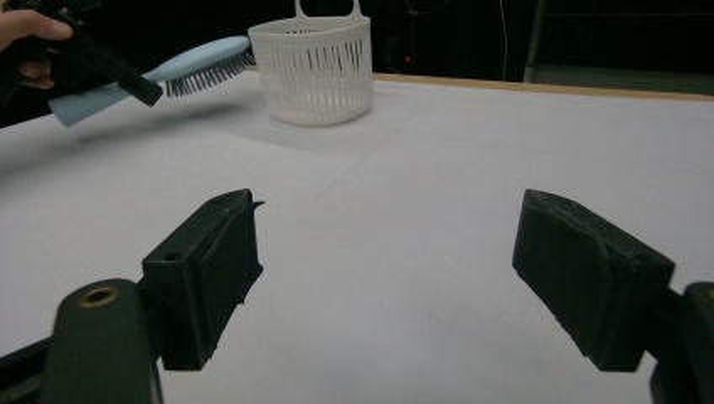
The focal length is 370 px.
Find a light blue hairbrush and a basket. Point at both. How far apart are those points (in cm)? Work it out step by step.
Light blue hairbrush: pixel (206, 64), depth ≈ 41.1 cm
Basket: pixel (310, 49), depth ≈ 33.9 cm
Offset in the image plane ≈ 12.8 cm
Depth offset = 41.1 - 33.9 = 7.2 cm
Straight-line distance = sqrt(offset in the image plane^2 + depth offset^2) = sqrt(12.8^2 + 7.2^2) = 14.7 cm
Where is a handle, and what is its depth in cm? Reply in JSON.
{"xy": [73, 106], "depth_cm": 37.8}
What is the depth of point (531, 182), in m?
0.266
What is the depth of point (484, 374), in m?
0.152
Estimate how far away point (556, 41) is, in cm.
147.0
